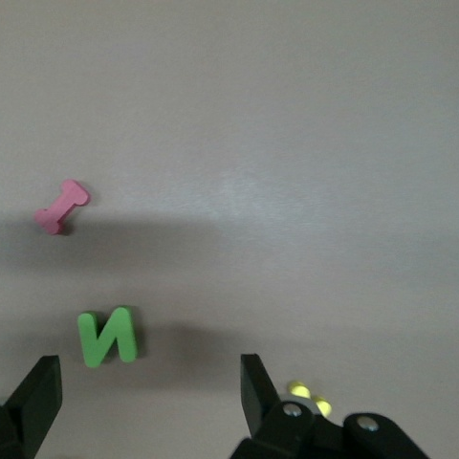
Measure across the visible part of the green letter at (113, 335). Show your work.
True size: about 3.1 cm
Edges: (81, 341), (134, 332)
Size in pixels = sqrt((134 - 81)^2 + (341 - 332)^2) = 54 px
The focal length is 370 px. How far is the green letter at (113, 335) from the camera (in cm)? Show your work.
Depth = focal length * true size / size in pixels = 370 * 3.1 / 54 = 21.2 cm
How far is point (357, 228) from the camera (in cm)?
21.6
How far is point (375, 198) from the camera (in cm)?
21.6
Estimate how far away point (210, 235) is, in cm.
21.5
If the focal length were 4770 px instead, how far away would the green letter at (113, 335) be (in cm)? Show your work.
Depth = focal length * true size / size in pixels = 4770 * 3.1 / 54 = 273.8 cm
